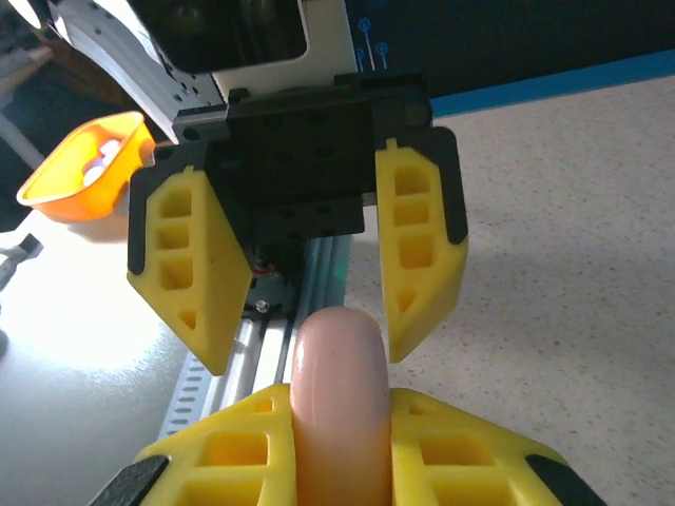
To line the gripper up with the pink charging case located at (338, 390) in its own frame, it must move 1.7cm up.
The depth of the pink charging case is 7.5cm.
